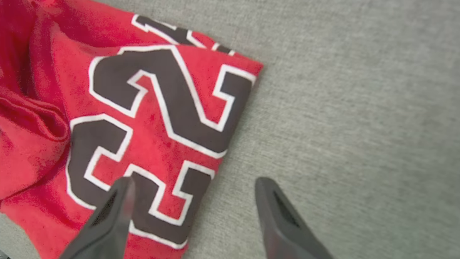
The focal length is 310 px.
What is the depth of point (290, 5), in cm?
13.6
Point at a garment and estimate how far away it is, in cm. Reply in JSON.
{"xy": [76, 95], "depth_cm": 14.6}
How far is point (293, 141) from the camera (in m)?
0.138
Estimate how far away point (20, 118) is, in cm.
14.7
